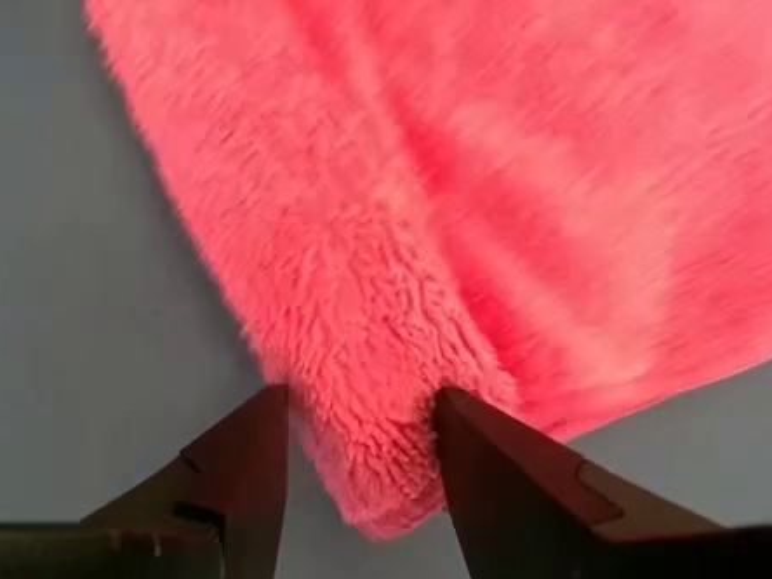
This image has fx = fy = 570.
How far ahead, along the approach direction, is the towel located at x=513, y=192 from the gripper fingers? 3.3 cm
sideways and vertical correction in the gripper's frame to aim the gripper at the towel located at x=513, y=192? right 3.7 cm, up 3.7 cm
